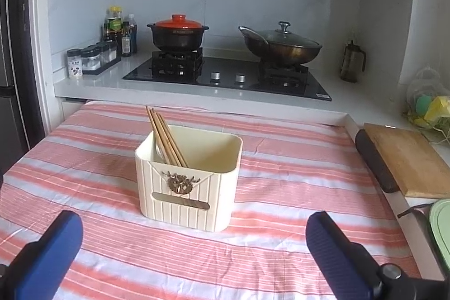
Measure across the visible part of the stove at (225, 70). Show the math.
Actual span ~ 75.1 cm
Edge pixels: (143, 62), (317, 80)
Span in pixels = sqrt((317 - 143)**2 + (80 - 62)**2) = 175 px
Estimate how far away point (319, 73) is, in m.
1.232
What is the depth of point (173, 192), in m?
0.427
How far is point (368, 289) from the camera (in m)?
0.064
